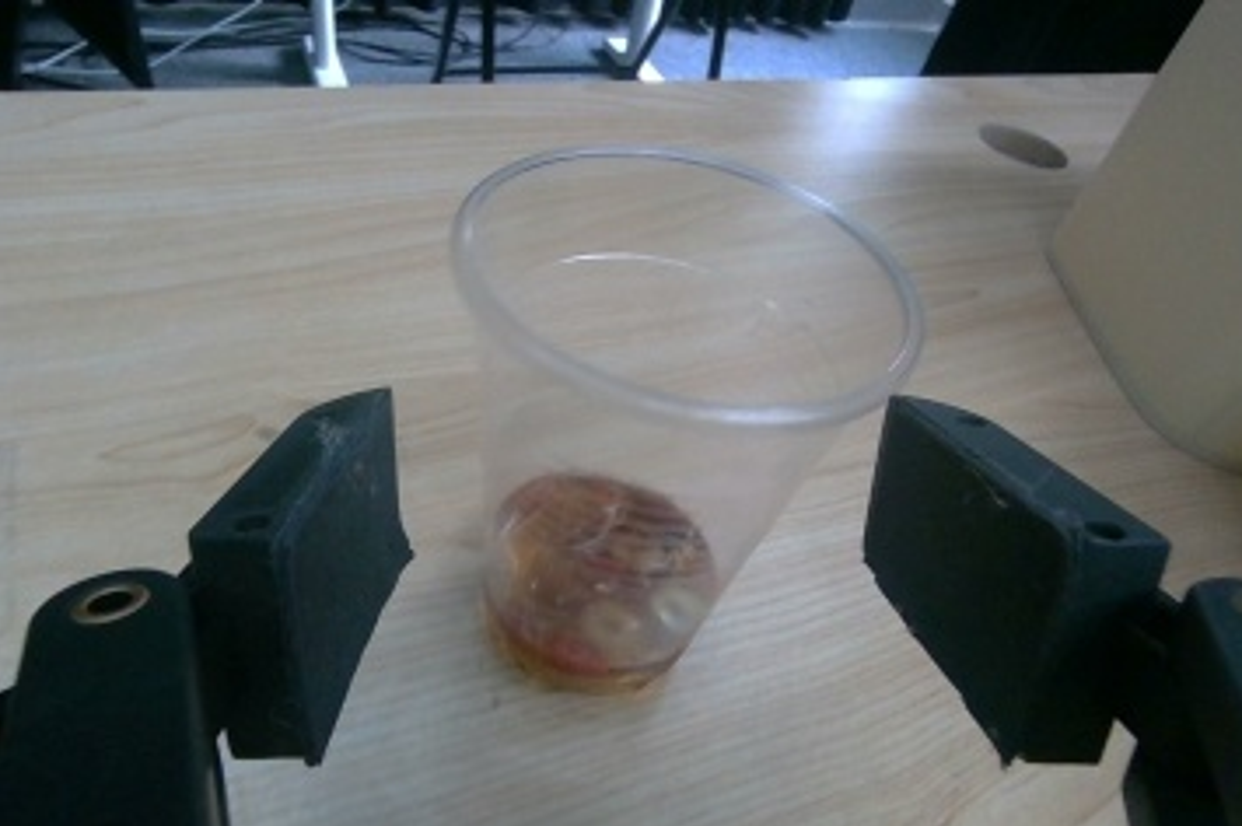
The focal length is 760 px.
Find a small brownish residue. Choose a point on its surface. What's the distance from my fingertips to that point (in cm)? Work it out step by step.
Where the fingertips would meet: at (631, 471), depth ≈ 11.4 cm
Small brownish residue: at (600, 579), depth ≈ 13.6 cm
Ahead = object depth − fingertip depth = 13.6 − 11.4 = 2.2 cm
Right of the fingertips ≈ -0.4 cm
Down from the fingertips ≈ 2.1 cm
Straight-line distance = √(ahead² + right² + down²) = √(2.2² + (-0.4)² + 2.1²) = 3.1 cm
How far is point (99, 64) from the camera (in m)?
1.515
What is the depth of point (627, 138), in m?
0.348
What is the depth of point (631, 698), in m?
0.166
